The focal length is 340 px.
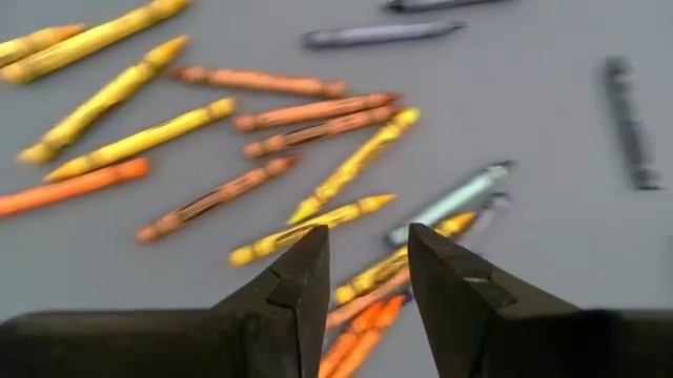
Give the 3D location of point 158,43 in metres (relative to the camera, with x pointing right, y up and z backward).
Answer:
(-0.090, 0.073, -0.172)

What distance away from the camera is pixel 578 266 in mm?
220

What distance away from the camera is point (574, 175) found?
0.219 m

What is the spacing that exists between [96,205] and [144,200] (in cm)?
2.3

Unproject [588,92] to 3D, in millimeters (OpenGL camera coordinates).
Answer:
(165, 62, -220)

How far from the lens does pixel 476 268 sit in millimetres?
74

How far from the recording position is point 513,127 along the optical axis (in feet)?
0.690

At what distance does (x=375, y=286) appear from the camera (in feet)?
0.625

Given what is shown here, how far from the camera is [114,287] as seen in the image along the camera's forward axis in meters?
0.170

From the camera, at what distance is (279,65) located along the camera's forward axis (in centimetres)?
18.4

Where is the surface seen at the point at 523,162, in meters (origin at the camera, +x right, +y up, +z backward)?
(0.117, 0.016, -0.212)

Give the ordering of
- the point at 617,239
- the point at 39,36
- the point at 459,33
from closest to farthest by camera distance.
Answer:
the point at 39,36 < the point at 459,33 < the point at 617,239

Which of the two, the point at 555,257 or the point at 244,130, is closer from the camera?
the point at 244,130

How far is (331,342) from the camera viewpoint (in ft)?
0.620

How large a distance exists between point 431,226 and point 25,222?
0.681 feet

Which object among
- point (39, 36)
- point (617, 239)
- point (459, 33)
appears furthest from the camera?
point (617, 239)

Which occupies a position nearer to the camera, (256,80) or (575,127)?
(256,80)

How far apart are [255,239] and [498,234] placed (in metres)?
0.146

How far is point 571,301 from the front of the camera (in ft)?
0.719

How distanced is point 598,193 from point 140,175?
276 mm

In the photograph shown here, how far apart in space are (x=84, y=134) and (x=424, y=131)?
0.585 feet

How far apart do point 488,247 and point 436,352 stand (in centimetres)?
14.1

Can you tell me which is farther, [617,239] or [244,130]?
[617,239]
